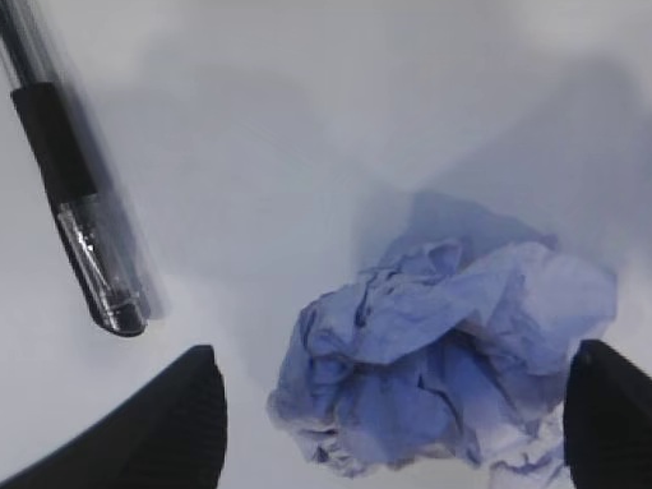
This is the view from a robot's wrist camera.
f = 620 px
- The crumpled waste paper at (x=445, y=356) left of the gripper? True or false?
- false
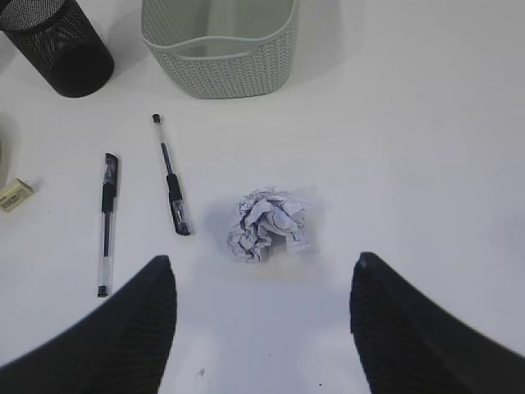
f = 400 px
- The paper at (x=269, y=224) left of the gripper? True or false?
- false
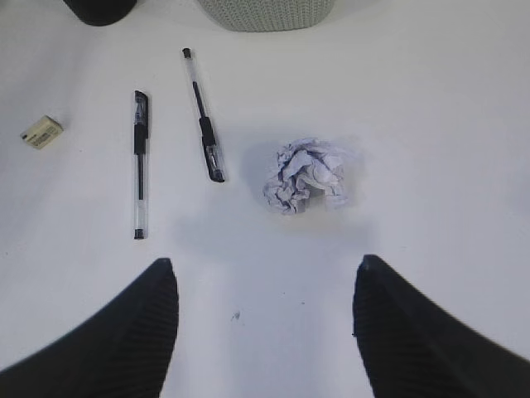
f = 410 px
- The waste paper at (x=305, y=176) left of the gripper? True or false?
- false
